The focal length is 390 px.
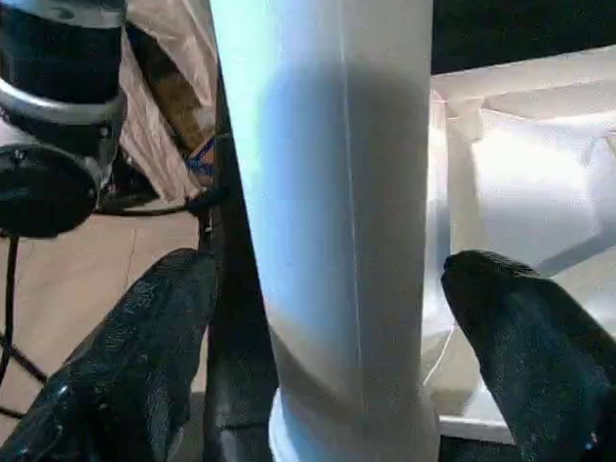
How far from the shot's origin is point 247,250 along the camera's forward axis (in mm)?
360

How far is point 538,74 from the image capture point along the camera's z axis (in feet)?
1.183

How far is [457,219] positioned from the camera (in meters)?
0.297

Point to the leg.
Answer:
(331,221)

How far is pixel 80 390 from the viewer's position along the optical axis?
54 mm

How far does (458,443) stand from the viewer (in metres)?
0.217

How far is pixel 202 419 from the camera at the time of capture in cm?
25.9

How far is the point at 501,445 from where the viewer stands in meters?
0.208
